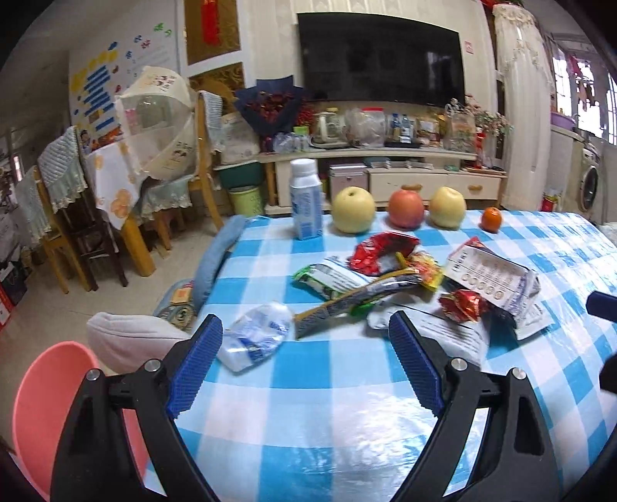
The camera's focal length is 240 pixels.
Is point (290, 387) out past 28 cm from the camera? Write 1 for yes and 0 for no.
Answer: 0
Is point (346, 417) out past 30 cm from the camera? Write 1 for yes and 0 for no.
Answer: 0
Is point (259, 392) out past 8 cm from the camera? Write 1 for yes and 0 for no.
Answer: 1
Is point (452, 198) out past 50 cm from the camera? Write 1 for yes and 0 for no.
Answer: 0
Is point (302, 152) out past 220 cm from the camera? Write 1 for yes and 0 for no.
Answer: 0
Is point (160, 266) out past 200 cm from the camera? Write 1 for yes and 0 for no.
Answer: 0
